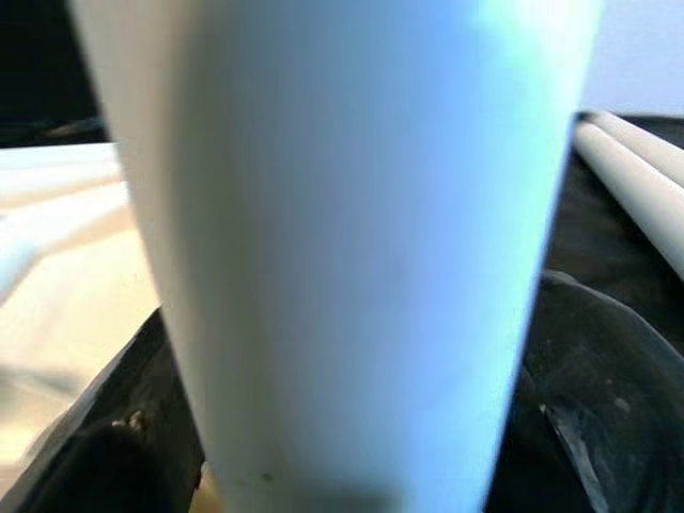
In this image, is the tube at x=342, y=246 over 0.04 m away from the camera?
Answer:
Yes
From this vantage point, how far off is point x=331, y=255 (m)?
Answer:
0.054 m
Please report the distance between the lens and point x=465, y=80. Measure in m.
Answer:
0.068 m
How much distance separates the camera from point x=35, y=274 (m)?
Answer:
0.267 m
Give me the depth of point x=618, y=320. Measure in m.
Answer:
0.063 m
